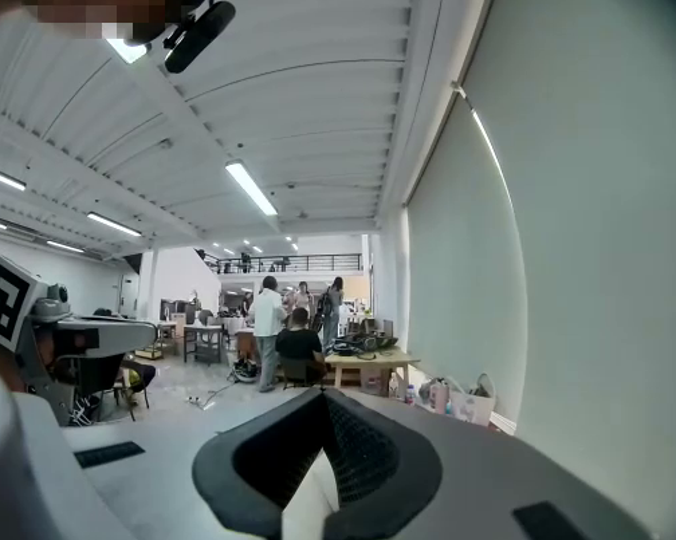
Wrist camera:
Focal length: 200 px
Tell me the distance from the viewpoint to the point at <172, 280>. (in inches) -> Roughly 167.1 inches from the viewpoint.
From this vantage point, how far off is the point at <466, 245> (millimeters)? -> Estimated at 1293 millimeters.
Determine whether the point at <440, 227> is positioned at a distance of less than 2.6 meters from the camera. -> yes
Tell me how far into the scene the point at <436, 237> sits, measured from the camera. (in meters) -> It's roughly 1.759 meters from the lens.
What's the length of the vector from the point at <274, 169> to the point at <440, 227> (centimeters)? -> About 198.1 centimeters, straight-line.
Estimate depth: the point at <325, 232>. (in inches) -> Somewhere near 149.0 inches.
